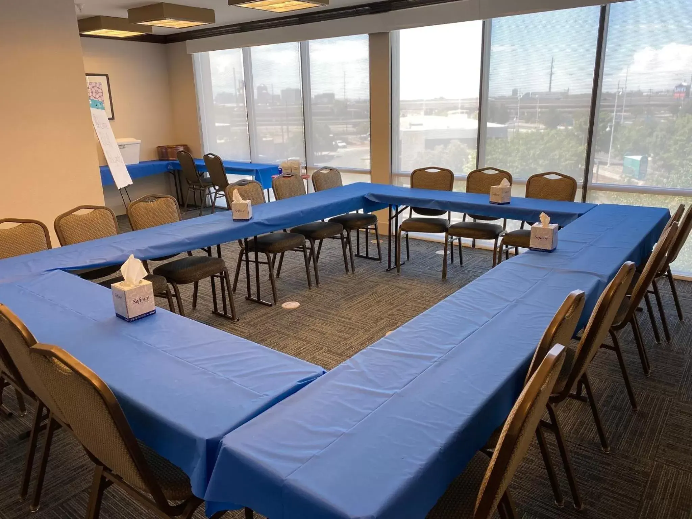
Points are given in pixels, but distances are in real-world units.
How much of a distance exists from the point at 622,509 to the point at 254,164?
6.50m

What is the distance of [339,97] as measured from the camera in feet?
21.7

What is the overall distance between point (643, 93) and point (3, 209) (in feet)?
18.2

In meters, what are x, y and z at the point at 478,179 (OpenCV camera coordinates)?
(1.25, -0.75, 4.93)

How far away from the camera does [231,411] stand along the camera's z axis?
1.49m

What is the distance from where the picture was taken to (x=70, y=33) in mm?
4594

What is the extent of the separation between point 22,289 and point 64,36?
2995 mm

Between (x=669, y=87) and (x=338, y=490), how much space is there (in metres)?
4.67

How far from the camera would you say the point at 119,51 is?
7.65 meters

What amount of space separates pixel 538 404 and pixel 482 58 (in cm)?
486

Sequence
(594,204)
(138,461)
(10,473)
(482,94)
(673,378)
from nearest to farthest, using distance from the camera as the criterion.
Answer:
1. (138,461)
2. (10,473)
3. (673,378)
4. (594,204)
5. (482,94)

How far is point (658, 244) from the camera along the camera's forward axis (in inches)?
104

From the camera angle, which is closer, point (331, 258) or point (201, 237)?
point (201, 237)

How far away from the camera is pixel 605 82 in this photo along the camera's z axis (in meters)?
4.72

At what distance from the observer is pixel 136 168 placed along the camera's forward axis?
7.56m

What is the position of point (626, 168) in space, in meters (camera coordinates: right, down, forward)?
(2.56, -0.83, 4.77)

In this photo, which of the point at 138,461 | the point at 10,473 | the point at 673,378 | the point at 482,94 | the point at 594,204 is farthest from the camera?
the point at 482,94

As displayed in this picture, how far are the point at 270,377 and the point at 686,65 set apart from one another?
4.47m

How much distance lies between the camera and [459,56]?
556cm

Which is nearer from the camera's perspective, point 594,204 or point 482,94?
point 594,204

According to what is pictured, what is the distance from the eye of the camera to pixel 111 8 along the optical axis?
580cm

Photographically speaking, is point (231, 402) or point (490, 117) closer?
point (231, 402)

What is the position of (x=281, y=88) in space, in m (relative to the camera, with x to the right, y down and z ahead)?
(-0.88, -2.35, 7.20)
